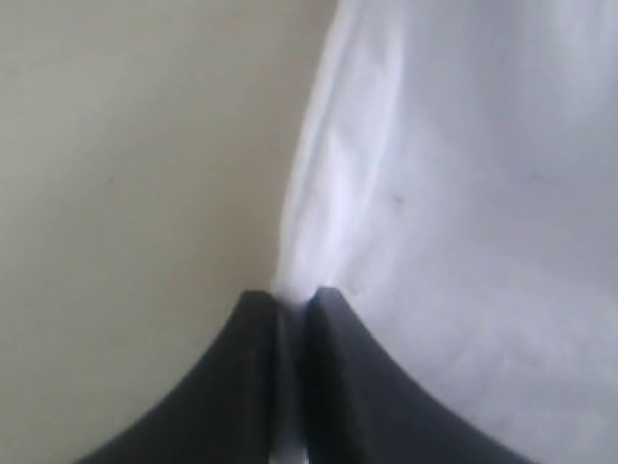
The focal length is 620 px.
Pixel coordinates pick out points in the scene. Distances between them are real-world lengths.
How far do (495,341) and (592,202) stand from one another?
4.2cm

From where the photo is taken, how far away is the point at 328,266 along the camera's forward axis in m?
0.142

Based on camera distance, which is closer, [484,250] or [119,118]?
[119,118]

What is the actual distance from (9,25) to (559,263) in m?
0.135

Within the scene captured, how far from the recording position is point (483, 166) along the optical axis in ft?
0.482

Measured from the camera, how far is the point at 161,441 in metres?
0.069

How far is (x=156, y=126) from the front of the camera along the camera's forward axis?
0.128 metres

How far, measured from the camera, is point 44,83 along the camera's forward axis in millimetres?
120

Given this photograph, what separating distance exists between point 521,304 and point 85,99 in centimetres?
11.4

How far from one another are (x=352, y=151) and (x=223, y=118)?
2.9 cm

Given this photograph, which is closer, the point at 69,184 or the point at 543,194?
the point at 69,184

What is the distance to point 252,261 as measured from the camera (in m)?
0.142

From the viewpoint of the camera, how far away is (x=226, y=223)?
0.453 feet

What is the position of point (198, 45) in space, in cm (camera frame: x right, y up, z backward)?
(-2.3, 3.8, -12.6)

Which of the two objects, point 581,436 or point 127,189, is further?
point 581,436

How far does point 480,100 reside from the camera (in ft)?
0.464

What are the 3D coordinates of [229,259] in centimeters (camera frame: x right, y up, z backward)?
(-1.8, -0.6, -14.1)

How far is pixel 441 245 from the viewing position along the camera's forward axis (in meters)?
0.149

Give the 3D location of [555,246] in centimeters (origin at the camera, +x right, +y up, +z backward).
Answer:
(6.1, -0.4, -15.9)

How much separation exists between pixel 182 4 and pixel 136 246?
0.168 ft
